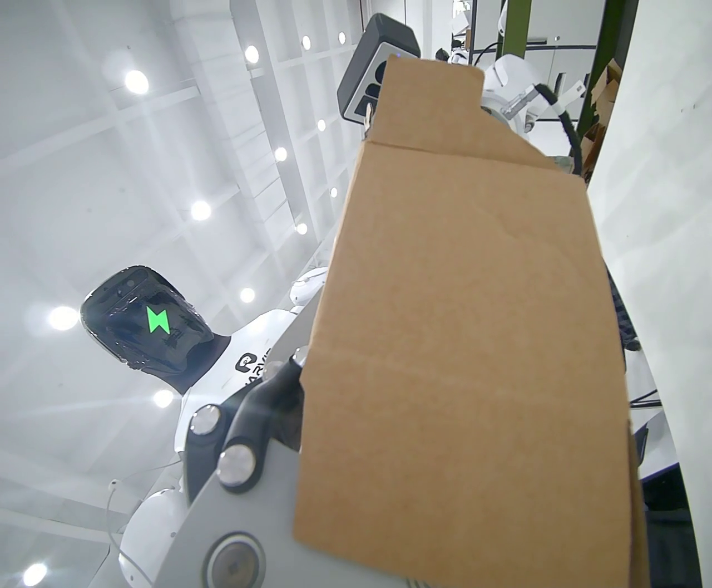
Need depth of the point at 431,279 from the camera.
6.8 cm
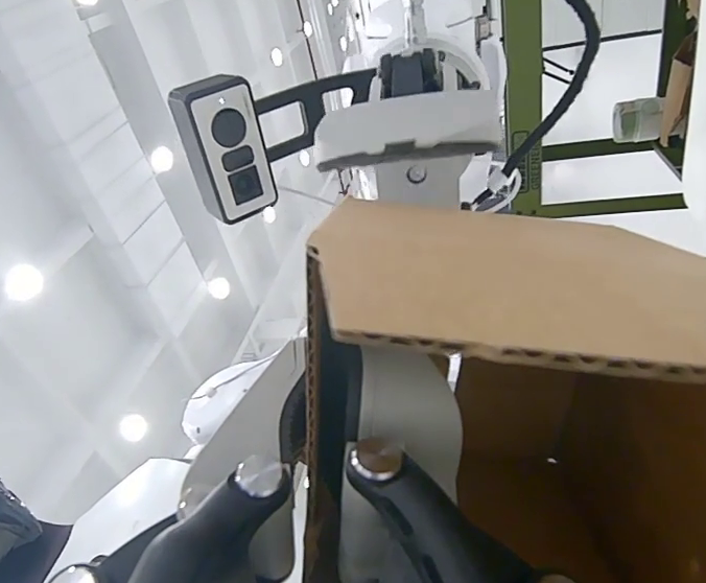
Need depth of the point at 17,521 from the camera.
48.6 cm
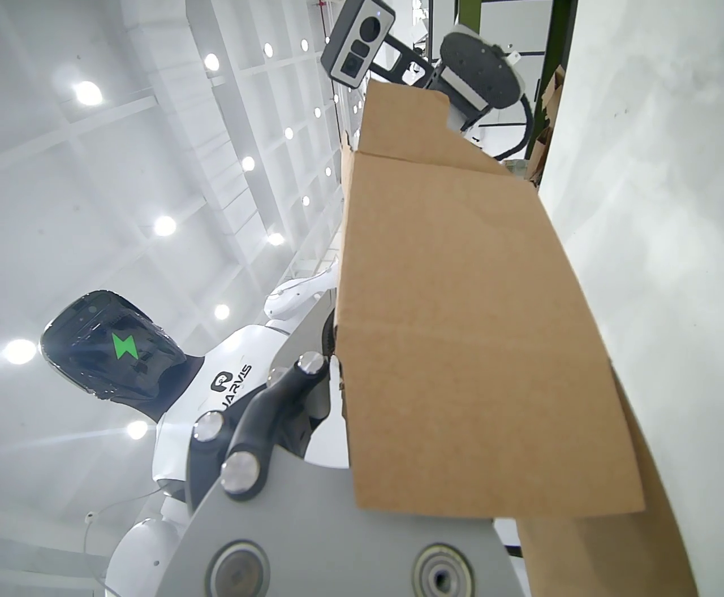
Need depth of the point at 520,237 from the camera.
8.7 cm
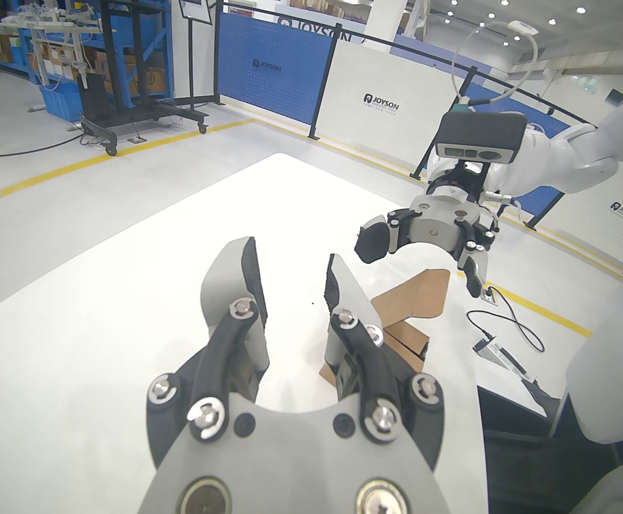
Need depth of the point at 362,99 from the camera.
257.3 cm
